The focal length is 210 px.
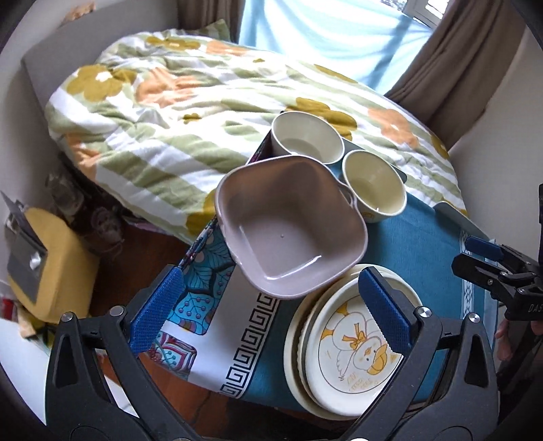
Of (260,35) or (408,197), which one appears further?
(260,35)

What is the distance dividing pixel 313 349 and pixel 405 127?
1052 mm

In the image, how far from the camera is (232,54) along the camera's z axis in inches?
32.60

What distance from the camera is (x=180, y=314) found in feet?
0.617

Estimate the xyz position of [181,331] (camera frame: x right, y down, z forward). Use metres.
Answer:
(-0.096, 0.130, 0.179)

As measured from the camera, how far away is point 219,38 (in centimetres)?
102.9

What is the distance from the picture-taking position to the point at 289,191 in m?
0.273

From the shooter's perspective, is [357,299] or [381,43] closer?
[357,299]

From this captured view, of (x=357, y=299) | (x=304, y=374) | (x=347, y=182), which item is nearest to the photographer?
(x=304, y=374)

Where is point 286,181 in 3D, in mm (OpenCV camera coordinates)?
(18, -34, 263)

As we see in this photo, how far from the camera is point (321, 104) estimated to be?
29.08 inches

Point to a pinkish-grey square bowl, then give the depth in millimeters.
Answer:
[288, 231], 262 millimeters

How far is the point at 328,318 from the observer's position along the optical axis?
0.633 feet

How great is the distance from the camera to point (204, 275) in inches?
8.54

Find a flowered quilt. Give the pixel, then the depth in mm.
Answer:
[203, 101], 623 mm

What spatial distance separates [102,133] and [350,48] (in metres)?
1.401

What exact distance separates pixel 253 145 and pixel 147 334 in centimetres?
53.3

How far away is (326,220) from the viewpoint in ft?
0.843

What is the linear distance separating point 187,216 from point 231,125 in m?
0.303

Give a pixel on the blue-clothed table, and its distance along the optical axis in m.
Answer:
[424,244], 0.305 m
